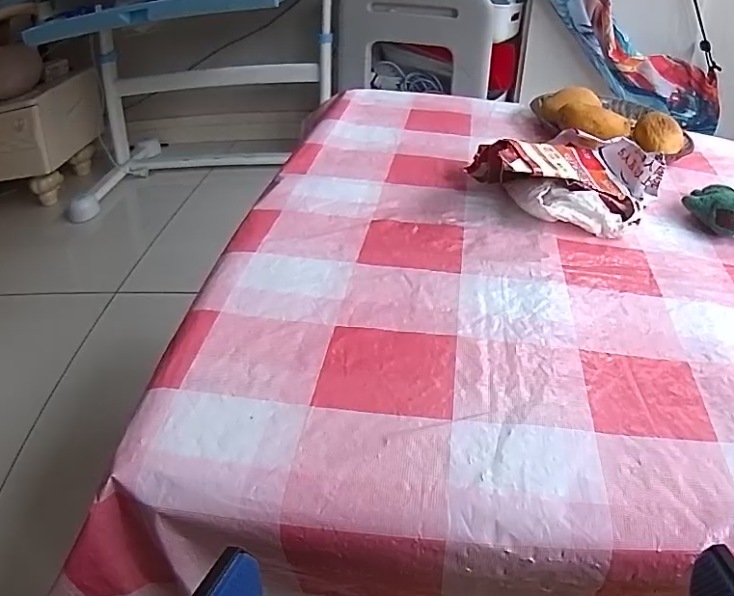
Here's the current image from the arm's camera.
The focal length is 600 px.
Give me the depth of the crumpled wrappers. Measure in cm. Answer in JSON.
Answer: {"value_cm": 35.4}
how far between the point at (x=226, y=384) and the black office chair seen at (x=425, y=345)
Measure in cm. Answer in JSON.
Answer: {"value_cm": null}
